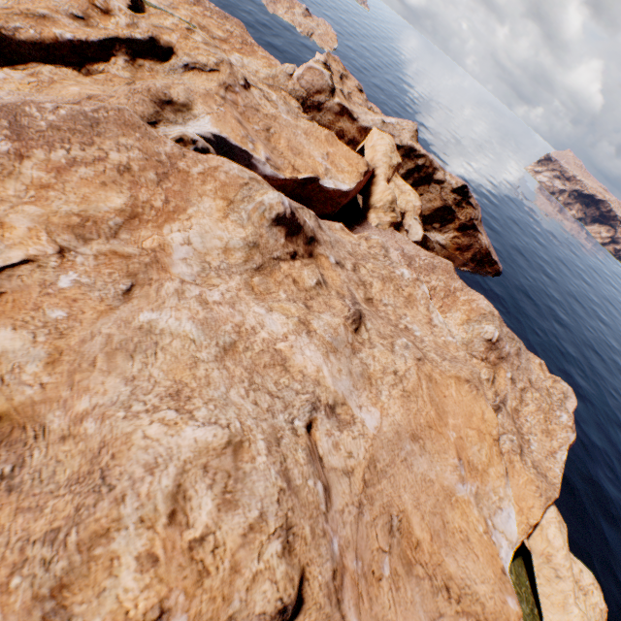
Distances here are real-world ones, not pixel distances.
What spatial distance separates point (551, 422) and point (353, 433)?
29634 mm

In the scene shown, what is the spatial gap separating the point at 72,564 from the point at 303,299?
15.2 m

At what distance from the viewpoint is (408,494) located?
15406 mm

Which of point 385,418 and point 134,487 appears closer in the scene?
point 134,487

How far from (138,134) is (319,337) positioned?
16649 mm

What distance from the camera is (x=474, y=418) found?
63.9 feet

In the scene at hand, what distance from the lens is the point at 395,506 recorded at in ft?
48.2

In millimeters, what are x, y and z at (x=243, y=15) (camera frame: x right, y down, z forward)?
(-16941, -74222, 78000)

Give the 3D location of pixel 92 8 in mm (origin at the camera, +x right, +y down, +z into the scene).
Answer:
(-18252, -25325, 26016)

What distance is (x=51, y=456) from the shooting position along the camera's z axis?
9867 mm

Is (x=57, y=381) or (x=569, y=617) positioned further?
(x=569, y=617)

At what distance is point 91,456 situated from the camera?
32.2 ft

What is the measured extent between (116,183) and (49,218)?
4.16 m

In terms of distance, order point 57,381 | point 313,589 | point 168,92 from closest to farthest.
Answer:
point 313,589
point 57,381
point 168,92

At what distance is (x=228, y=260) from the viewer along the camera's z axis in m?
18.9

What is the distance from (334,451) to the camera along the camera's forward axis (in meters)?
14.2

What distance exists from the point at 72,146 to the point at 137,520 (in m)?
18.2

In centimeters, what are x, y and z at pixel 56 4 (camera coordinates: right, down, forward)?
(-1989, -2400, 2434)

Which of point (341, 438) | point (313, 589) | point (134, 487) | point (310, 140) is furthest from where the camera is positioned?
point (310, 140)

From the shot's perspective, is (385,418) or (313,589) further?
(385,418)

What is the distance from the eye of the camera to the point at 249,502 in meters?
10.4

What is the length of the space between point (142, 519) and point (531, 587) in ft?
118

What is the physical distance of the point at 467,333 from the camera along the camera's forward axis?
3434 centimetres
